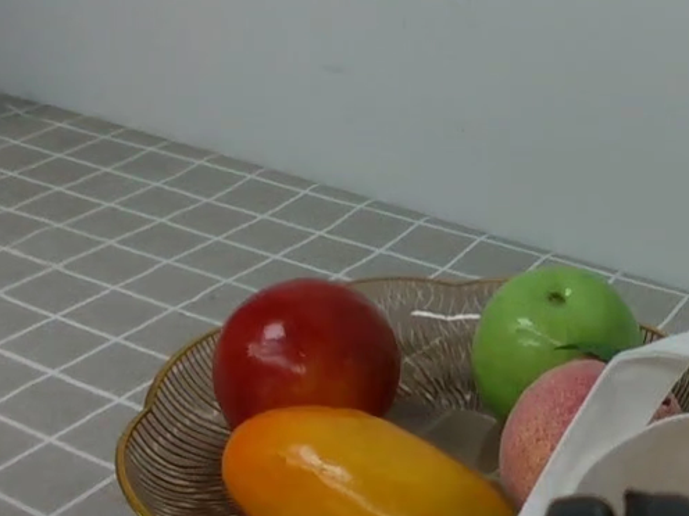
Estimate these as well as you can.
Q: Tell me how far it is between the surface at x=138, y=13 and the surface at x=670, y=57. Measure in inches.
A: 16.0
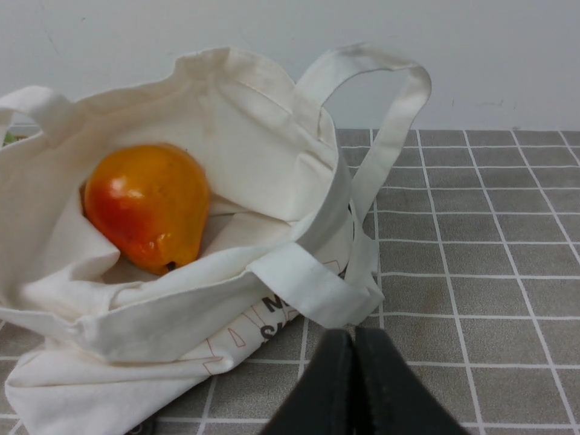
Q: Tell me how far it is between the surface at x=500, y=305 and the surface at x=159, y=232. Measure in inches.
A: 8.8
